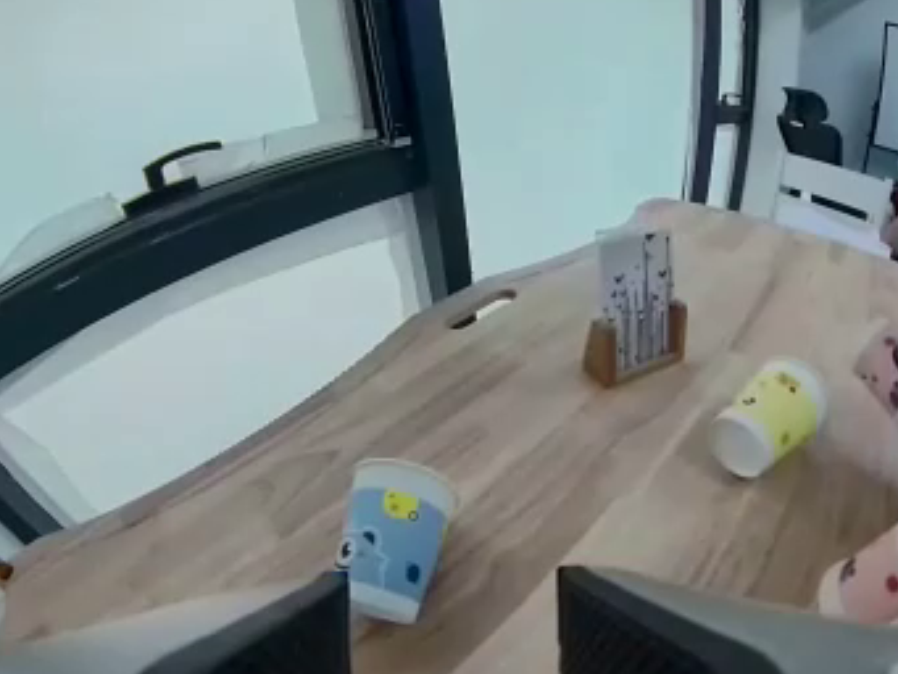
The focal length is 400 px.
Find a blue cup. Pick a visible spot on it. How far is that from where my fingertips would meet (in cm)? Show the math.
Where the fingertips would meet: at (475, 553), depth ≈ 11.0 cm
Blue cup: at (393, 538), depth ≈ 21.0 cm
Forward = object depth − fingertip depth = 21.0 − 11.0 = 10.0 cm
Right of the fingertips ≈ -3.8 cm
Down from the fingertips ≈ 4.0 cm
Total distance = √(forward² + right² + down²) = √(10.0² + (-3.8)² + 4.0²) = 11.4 cm
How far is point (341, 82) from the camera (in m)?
0.603
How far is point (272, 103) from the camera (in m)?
0.553
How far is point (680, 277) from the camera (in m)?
0.523
